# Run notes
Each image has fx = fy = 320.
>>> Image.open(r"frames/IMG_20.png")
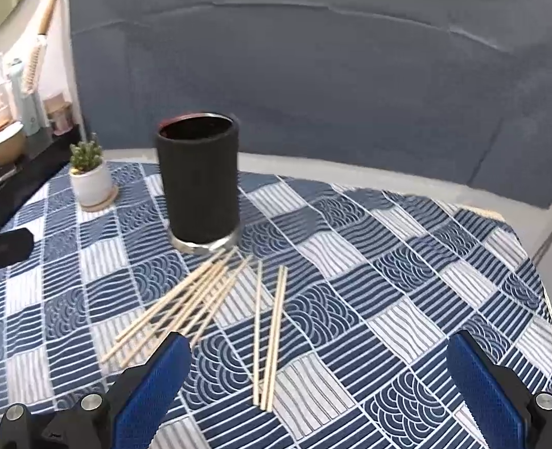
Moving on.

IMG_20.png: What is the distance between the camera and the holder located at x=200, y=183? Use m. approximately 0.379 meters
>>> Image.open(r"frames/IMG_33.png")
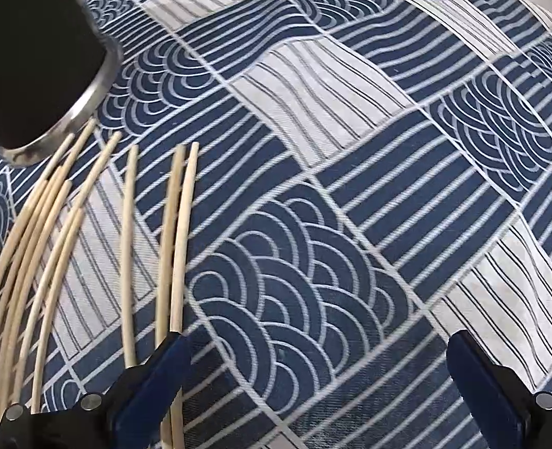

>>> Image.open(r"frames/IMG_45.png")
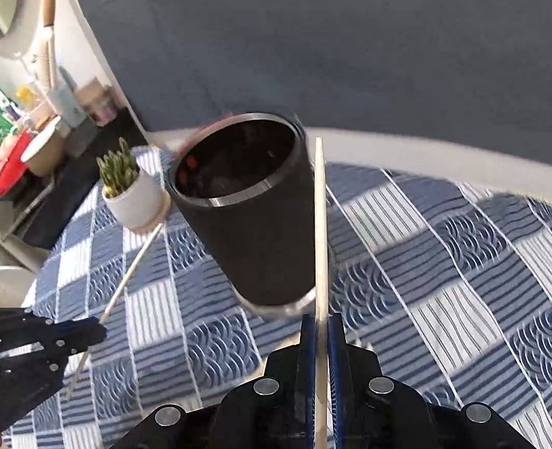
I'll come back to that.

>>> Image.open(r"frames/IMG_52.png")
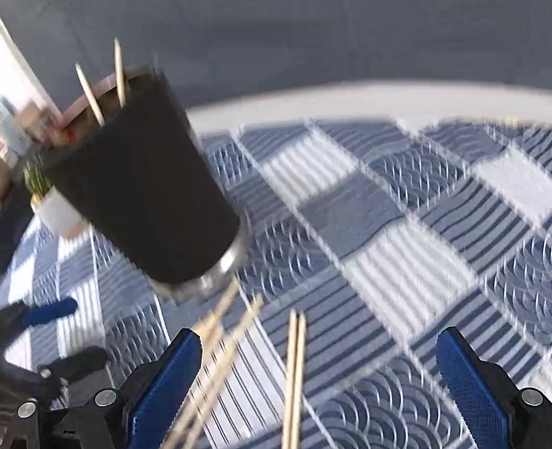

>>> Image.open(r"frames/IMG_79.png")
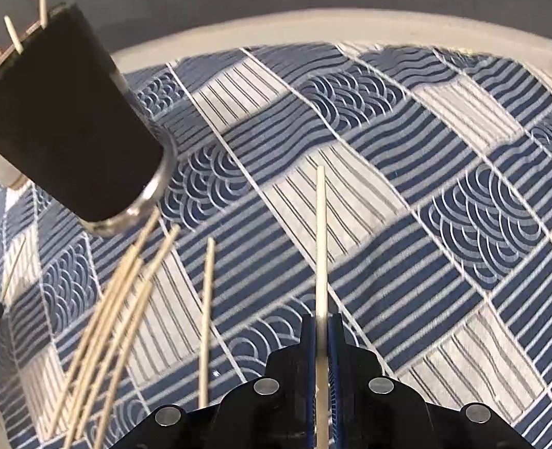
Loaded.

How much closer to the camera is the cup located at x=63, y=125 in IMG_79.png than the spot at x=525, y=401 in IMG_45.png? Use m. 0.029 meters
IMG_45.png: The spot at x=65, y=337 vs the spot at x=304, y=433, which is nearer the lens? the spot at x=304, y=433
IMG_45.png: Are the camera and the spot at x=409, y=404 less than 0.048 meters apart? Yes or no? no
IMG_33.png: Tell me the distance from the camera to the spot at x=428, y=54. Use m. approximately 0.162 meters
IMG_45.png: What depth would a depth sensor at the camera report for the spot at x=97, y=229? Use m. approximately 0.482 meters
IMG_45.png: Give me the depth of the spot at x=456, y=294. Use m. approximately 0.275 meters
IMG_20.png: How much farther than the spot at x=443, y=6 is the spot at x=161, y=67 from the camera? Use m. approximately 0.173 meters
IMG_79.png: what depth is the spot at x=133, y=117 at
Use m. approximately 0.210 meters
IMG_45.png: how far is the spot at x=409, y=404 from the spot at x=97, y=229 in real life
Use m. approximately 0.538 meters
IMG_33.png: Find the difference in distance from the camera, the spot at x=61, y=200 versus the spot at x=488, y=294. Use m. approximately 0.029 meters
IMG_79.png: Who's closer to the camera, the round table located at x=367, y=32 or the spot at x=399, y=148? the spot at x=399, y=148
